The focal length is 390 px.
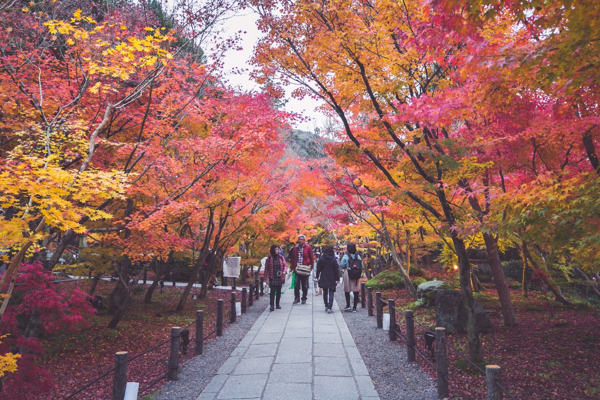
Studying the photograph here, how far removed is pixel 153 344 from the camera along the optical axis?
874 cm

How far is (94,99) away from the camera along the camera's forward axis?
8.46 metres

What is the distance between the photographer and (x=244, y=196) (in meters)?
10.8

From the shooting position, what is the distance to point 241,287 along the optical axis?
19946mm

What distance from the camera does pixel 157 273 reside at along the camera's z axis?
12393 millimetres

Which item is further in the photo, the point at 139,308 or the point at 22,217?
the point at 139,308

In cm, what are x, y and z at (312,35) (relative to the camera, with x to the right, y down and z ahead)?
(20, -279, 634)

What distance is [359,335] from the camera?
8682mm

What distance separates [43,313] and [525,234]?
7367mm

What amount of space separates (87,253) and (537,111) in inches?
410

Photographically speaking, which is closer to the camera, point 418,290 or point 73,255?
point 418,290

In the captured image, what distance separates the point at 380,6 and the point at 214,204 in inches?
232

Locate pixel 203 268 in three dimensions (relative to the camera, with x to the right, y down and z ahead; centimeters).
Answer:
(-485, 341, 1973)

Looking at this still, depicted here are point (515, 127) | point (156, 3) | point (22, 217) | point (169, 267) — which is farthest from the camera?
point (169, 267)

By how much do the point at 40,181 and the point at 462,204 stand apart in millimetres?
7143

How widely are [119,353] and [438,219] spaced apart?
18.3 feet

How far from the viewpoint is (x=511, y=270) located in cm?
1730

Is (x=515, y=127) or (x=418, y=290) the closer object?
(x=515, y=127)

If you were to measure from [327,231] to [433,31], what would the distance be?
2804 cm

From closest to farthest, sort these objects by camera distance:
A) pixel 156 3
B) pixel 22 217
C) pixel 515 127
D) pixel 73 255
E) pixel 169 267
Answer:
pixel 22 217, pixel 515 127, pixel 156 3, pixel 73 255, pixel 169 267

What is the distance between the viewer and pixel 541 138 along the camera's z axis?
5.89 meters

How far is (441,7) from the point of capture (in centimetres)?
309

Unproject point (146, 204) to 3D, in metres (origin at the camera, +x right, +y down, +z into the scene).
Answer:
(-3.98, 0.10, 10.01)
